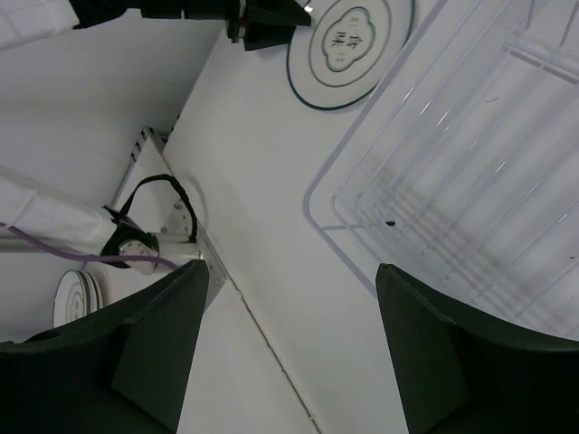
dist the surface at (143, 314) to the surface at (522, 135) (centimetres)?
33.6 cm

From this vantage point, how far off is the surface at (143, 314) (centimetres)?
9.0 cm

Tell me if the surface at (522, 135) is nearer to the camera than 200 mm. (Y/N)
N

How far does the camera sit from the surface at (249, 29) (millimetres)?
456 mm

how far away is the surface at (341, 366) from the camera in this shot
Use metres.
0.407 m

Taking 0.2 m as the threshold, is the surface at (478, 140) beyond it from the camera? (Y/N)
Y

